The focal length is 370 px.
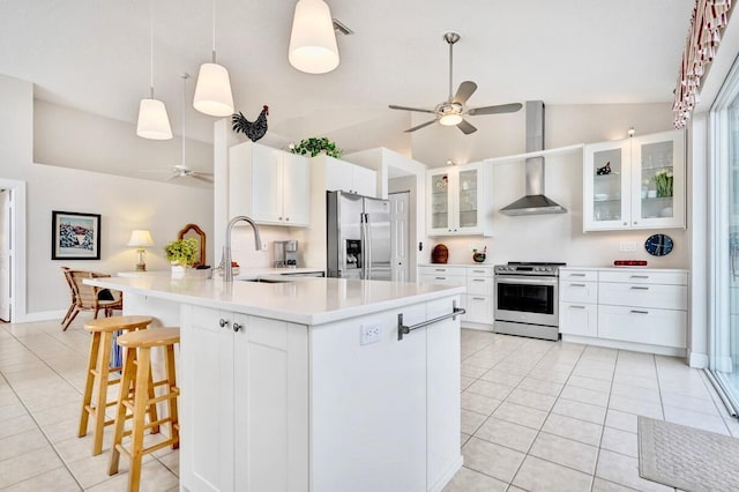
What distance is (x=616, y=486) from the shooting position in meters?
1.78

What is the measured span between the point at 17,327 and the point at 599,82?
8.04 metres

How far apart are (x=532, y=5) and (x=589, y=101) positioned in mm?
2401

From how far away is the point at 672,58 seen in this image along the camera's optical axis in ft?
10.6

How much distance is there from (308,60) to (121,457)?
2513 mm

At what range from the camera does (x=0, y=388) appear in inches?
117

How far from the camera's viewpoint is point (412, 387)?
1565 mm

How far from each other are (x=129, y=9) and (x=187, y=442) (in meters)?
3.99

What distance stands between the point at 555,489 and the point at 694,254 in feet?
9.72

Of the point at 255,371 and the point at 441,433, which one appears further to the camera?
the point at 441,433

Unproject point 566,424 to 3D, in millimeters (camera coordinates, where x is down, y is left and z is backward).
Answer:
(1160, -1280, -2406)

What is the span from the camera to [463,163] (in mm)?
5805

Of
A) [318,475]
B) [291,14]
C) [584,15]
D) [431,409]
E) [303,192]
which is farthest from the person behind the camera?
[303,192]

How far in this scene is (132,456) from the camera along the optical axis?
1.72 m

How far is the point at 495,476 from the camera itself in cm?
186

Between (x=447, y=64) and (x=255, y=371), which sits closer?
(x=255, y=371)

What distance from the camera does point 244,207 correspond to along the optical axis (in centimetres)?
408

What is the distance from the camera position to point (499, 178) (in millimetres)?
5508

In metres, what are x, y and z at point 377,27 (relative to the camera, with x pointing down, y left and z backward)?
(-2.01, -0.07, -3.40)

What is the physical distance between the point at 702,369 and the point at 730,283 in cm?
85

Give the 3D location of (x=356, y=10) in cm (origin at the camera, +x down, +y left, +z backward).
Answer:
(-203, 11, -320)

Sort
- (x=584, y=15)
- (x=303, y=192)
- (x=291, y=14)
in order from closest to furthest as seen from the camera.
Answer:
(x=584, y=15) → (x=291, y=14) → (x=303, y=192)
